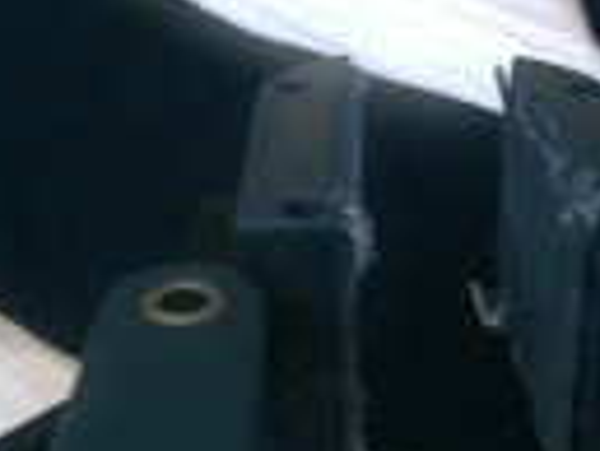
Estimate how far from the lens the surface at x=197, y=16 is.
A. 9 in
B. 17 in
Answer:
A
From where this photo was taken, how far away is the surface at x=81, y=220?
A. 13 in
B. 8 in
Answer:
B
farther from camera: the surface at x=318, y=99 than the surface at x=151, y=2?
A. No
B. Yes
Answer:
A
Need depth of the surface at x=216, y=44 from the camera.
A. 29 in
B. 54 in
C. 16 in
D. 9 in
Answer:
D
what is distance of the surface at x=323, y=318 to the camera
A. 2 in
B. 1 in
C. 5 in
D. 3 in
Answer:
D
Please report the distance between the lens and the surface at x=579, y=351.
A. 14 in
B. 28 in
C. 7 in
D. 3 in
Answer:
D
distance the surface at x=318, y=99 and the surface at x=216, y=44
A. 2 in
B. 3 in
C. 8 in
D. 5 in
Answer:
D
